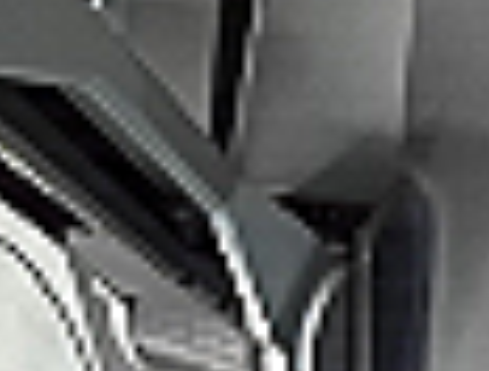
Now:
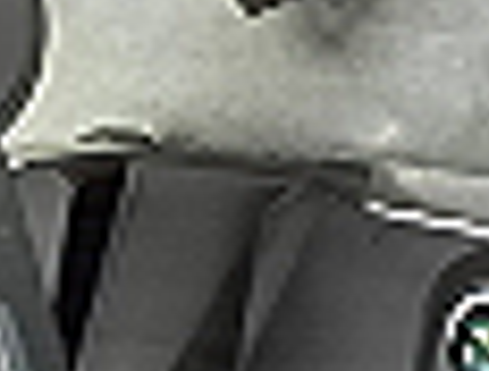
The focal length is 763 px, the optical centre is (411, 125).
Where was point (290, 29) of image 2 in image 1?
out of view
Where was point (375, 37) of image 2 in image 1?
out of view
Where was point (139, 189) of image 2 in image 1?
out of view
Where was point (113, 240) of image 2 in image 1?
out of view
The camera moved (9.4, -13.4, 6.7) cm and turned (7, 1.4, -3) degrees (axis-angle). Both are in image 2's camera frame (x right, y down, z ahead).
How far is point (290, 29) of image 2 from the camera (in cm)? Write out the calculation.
Match in image 1: out of view, so can't triangulate
Depth ≈ 81.4 cm
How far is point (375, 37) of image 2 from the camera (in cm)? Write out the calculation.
Match in image 1: out of view, so can't triangulate
Depth ≈ 76.0 cm
